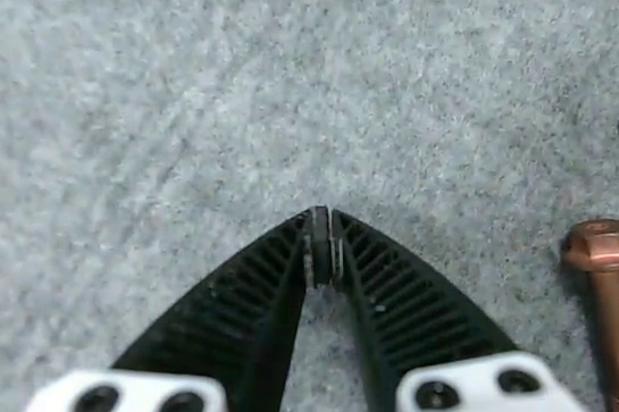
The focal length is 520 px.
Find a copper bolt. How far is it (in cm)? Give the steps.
Position in the image: (602, 249)
Edges: (603, 219), (608, 387)
Apparent size = √((608 - 603)² + (387 - 219)²) = 168 px
True size ≈ 4.5 cm
Distance from the camera = focal length · true size / apparent size = 520 · 4.5 / 168 = 13.9 cm
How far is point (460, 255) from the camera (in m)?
0.14
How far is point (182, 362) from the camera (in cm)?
8.2
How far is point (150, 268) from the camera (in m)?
0.13
